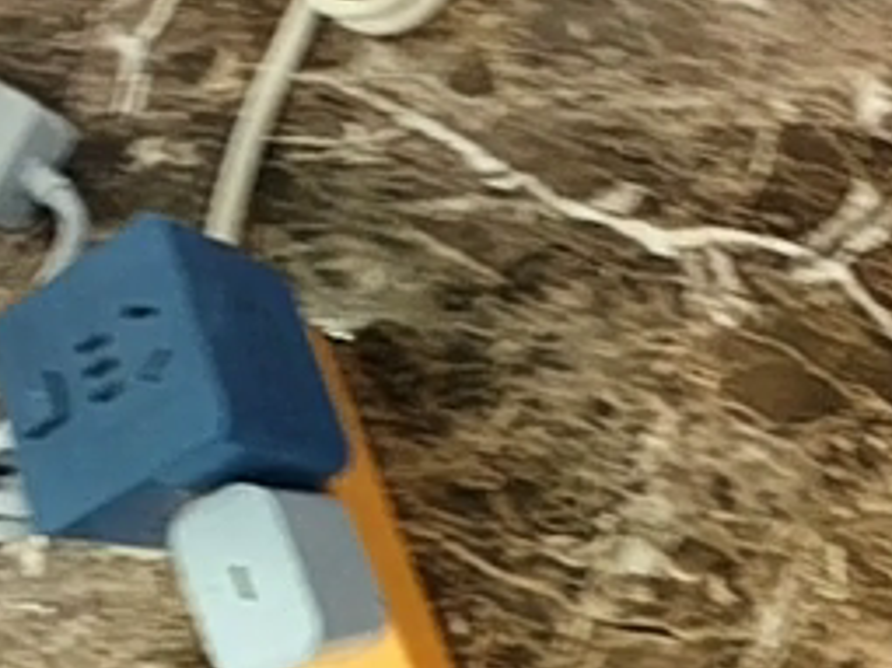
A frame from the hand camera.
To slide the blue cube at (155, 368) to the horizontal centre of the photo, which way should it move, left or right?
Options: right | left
right

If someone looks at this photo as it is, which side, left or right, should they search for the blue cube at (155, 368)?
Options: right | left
left

